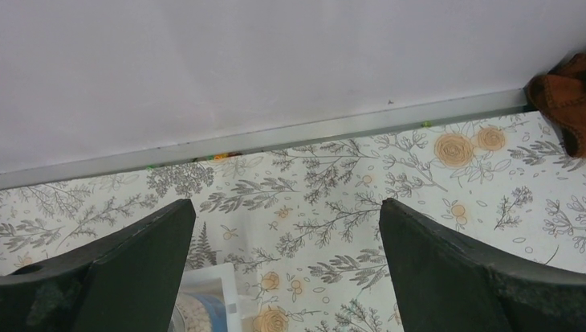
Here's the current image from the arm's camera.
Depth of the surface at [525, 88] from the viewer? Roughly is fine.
16 inches

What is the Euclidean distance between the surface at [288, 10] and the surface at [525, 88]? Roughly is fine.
12 inches

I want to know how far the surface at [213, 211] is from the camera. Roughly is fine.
15 inches

